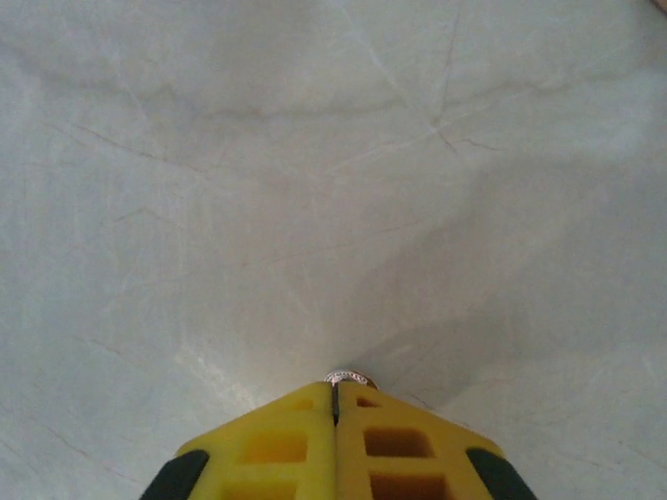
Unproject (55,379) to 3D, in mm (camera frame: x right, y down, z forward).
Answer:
(-82, 38, 121)

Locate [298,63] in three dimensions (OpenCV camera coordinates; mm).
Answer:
(-7, -45, 98)

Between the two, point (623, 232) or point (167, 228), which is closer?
point (623, 232)

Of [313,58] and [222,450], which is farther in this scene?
[313,58]

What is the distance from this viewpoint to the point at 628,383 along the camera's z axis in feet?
0.286

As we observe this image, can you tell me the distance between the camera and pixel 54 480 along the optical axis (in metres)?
0.124

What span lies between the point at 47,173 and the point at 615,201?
145 mm

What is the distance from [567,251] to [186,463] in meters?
0.084

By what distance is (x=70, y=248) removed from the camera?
0.116 meters

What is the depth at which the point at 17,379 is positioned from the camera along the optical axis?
4.91 inches

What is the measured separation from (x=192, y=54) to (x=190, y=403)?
0.092m

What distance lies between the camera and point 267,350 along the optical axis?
4.15 inches

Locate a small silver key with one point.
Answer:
(344, 377)

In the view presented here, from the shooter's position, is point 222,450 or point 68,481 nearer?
point 222,450

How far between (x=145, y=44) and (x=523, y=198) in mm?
102

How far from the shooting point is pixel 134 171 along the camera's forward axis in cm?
11.0

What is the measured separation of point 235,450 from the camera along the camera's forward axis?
0.064 meters

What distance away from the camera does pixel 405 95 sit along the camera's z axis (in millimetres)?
93
